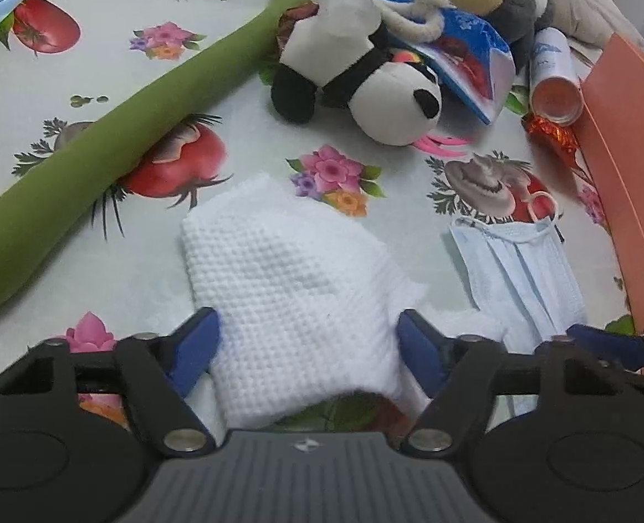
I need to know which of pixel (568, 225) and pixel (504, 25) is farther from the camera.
pixel (504, 25)
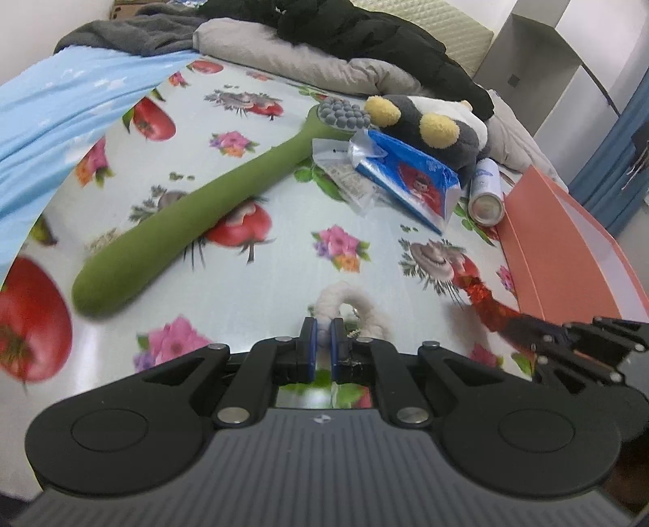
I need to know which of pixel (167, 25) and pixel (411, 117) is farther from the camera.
pixel (167, 25)
